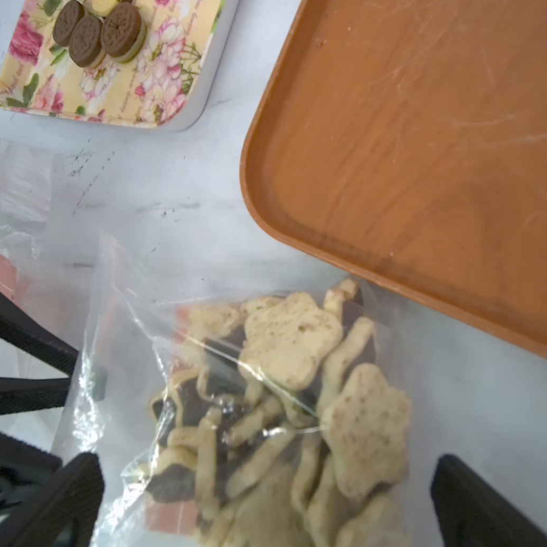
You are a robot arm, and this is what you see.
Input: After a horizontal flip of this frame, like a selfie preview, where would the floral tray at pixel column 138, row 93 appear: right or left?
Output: right
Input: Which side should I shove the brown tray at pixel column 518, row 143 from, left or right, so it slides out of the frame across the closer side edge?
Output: left
